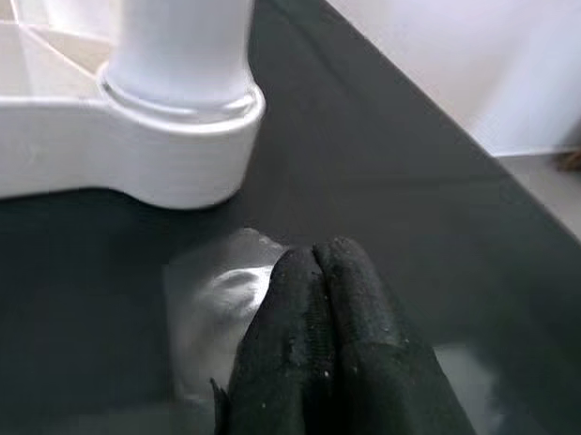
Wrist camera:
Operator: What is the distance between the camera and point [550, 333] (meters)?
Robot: About 0.225 meters.
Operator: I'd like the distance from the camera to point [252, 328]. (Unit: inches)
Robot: Its depth is about 2.8 inches.
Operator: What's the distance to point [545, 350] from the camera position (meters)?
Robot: Maybe 0.214 meters.
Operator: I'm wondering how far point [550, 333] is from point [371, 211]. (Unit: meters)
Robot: It's about 0.129 meters.
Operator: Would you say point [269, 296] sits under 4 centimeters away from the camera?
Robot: No.
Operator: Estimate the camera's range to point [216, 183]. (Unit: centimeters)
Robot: Point [216, 183] sits about 22.1 centimeters away.
